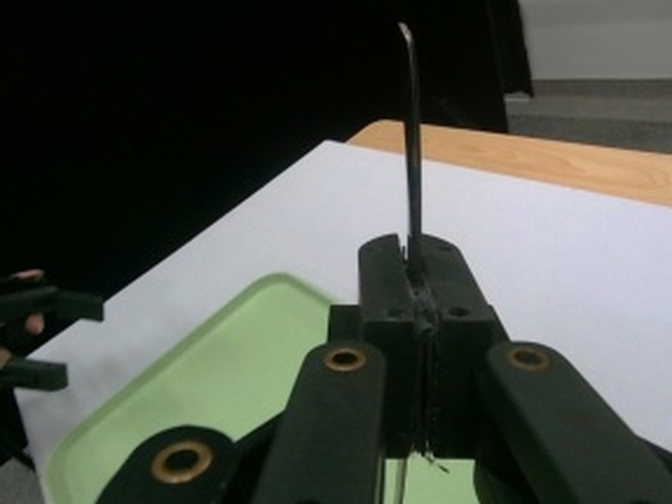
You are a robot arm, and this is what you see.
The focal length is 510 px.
1. Give me the range from the camera to the spot at pixel (474, 116).
~1.61 meters
2. Say the depth of the spot at pixel (469, 52).
~1.46 meters
3. Depth check: is the spot at pixel (661, 29) in front of the spot at pixel (612, 266) from the camera's point of view?
no
4. Which is closer to where the photo was taken from, the spot at pixel (516, 322) or the spot at pixel (614, 50)?
the spot at pixel (516, 322)
